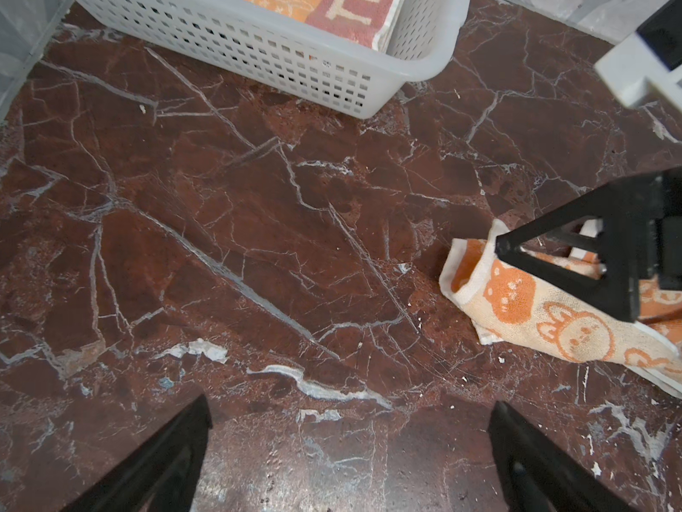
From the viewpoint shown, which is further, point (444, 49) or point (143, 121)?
point (143, 121)

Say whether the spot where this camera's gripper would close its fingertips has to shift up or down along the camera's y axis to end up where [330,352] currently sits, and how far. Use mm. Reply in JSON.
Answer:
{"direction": "down", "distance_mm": 28}

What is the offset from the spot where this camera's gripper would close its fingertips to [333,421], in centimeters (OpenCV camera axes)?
(-0.7, 7.9, 14.7)

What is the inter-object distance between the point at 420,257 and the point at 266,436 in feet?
0.651

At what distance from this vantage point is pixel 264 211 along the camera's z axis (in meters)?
0.268

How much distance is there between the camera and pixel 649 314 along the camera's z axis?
0.861ft

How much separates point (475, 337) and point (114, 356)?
0.309m

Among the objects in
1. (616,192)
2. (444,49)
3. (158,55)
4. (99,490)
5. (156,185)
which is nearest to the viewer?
(99,490)

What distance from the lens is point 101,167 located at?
0.839ft

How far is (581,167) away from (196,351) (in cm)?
44.4

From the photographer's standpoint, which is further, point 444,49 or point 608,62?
point 444,49

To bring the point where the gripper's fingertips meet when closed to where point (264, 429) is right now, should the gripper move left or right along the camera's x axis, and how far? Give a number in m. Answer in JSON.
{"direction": "left", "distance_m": 0.063}

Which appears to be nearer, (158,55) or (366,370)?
(366,370)

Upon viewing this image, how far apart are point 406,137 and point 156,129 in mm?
243

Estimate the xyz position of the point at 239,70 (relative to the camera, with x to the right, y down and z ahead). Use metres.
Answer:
(-0.095, -0.163, 0.272)

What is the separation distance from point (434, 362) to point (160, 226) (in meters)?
0.268

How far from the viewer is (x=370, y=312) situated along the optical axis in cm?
26.3

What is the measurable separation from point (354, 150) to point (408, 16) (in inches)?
5.37

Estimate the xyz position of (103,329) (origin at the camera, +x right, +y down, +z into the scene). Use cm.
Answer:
(-18.8, 5.4, 23.2)

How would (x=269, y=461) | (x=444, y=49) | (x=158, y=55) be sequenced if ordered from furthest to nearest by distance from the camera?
(x=158, y=55), (x=269, y=461), (x=444, y=49)

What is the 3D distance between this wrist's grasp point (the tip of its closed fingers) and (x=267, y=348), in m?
0.166

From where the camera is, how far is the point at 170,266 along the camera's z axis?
248mm

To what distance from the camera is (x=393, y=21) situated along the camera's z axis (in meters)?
0.274

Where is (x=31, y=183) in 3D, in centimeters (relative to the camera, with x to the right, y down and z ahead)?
(-25.8, -5.7, 24.6)

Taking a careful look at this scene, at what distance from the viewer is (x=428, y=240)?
0.934 feet

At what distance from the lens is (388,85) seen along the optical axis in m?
0.222

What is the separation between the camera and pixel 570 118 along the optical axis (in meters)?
0.341
